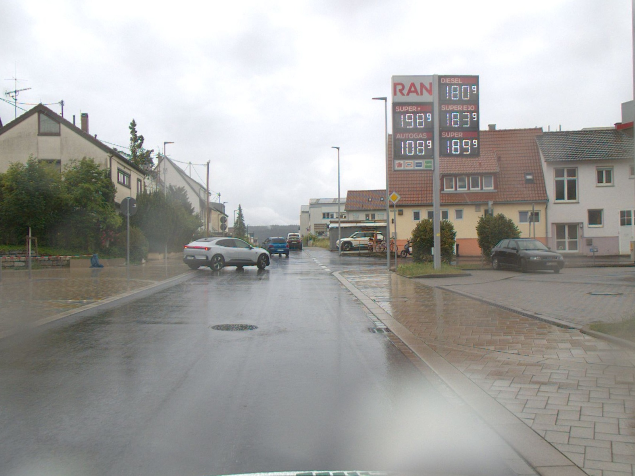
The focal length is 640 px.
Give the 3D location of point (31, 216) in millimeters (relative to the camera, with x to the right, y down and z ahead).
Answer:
(-15821, -1121, 35352)

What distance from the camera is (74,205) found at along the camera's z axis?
37.3 meters

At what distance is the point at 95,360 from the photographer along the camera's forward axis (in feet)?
26.4

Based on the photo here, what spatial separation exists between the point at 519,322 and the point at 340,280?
1252cm

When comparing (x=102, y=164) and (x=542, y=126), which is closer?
(x=102, y=164)

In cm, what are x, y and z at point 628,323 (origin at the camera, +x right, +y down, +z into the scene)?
(457, 120, 944)

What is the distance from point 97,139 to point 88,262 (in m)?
14.2

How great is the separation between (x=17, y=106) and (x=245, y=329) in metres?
38.6

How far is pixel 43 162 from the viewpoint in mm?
37196

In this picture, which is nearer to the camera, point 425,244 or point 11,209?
point 425,244

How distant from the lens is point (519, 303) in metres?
14.0

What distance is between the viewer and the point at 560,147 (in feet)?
161

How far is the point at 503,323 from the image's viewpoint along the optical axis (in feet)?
35.8

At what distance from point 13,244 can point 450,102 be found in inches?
1080

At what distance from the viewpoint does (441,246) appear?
102 ft

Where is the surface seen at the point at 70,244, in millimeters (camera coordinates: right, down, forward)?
(-14901, 389, 38478)

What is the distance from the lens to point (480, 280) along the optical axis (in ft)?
71.0

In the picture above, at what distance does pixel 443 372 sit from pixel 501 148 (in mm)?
46570

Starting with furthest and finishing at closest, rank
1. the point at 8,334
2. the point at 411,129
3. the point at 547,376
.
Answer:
the point at 411,129 > the point at 8,334 > the point at 547,376

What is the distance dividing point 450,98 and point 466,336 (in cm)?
1688

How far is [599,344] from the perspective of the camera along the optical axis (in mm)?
8830

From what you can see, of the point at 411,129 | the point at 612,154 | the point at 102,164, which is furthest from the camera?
the point at 612,154

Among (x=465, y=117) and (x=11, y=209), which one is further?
(x=11, y=209)
